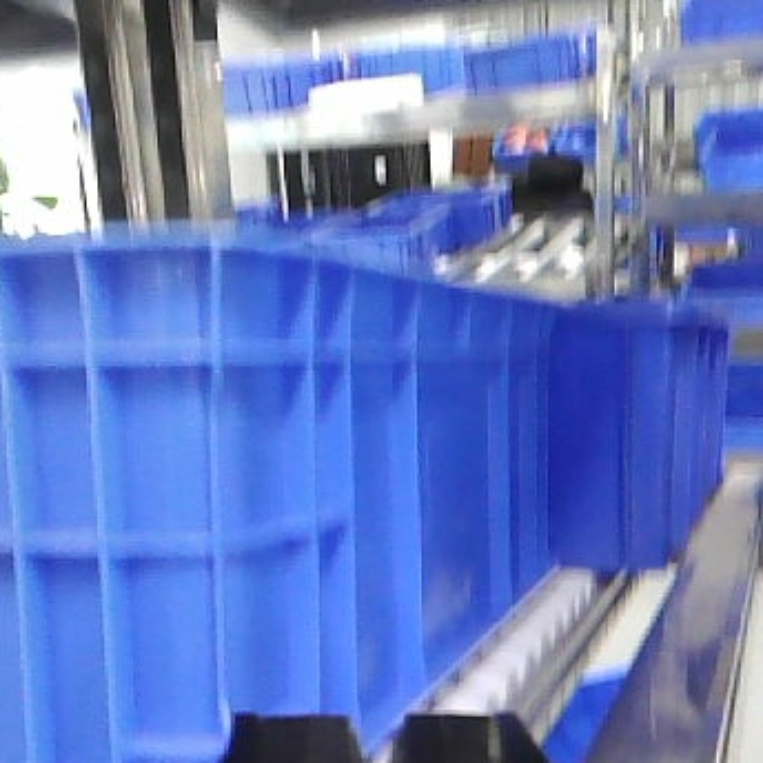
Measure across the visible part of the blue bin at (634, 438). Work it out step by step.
Physical size: about 16.3 cm
Opposite edges: (630, 569), (640, 301)
Size in the image = sqrt((640 - 630)^2 + (569 - 301)^2) = 268 px
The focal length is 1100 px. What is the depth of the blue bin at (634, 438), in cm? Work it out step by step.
Depth = focal length * physical size / size in the image = 1100 * 16.3 / 268 = 66.9 cm
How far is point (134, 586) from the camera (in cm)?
29.4
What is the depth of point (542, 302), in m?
0.579
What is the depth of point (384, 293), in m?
0.366
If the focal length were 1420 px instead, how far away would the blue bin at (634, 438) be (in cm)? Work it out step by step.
Depth = focal length * physical size / size in the image = 1420 * 16.3 / 268 = 86.4 cm
